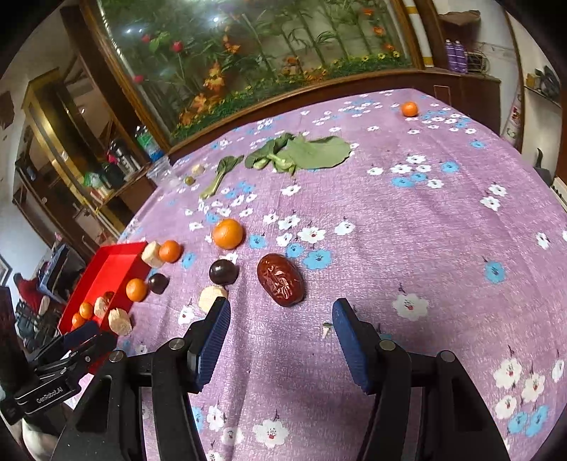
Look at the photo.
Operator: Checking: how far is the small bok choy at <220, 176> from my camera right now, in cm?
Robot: 41.7
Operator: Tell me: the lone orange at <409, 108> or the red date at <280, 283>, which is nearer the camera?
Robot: red date
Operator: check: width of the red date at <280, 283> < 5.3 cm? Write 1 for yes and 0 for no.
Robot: 1
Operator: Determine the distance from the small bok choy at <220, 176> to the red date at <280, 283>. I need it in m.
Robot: 0.325
